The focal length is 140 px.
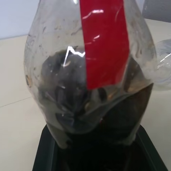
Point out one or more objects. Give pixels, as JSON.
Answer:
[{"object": "dark drink", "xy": [119, 114]}, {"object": "bottle", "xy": [87, 71]}]

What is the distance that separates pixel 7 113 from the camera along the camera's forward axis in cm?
18.9

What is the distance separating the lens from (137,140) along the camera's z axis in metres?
0.07

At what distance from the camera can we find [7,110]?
193 mm

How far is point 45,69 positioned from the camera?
139 millimetres

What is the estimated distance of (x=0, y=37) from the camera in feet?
1.64

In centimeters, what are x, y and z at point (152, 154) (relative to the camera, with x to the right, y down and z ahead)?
(2.9, 3.0, 6.2)

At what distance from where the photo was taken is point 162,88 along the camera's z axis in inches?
8.92

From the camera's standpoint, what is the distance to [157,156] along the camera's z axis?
2.45 inches

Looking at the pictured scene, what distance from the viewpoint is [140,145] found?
0.215 feet

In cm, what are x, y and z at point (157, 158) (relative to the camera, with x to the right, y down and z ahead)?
(3.1, 3.1, 6.1)
